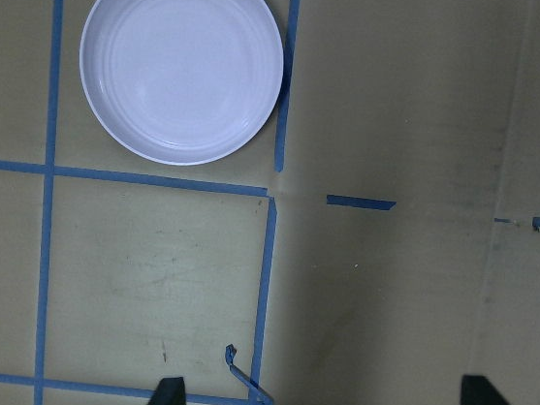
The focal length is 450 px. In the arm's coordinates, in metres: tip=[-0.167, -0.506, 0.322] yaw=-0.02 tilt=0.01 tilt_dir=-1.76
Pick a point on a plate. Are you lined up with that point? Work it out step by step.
Plate: at (181, 63)
Where the gripper would land: (302, 239)
Offset right in the image ≈ -0.123 m
Offset up in the image ≈ 0.185 m
Image right, in the arm's axes = (cos(yaw), sin(yaw)) = (cos(-0.02), sin(-0.02)) = (1.000, -0.020)
Image up, in the arm's axes = (-sin(yaw), cos(yaw)) = (0.020, 1.000)
Move = offset right × image right + offset up × image up = -0.123 × (1.000, -0.020) + 0.185 × (0.020, 1.000) = (-0.119, 0.187) m
New position = tip + move = (-0.167, -0.506) + (-0.119, 0.187) = (-0.286, -0.319) m
Length of the move = √((-0.119)² + 0.187²) = 0.222 m
Lined up (within 0.02 m)? 0.222 ≥ 0.02, so no
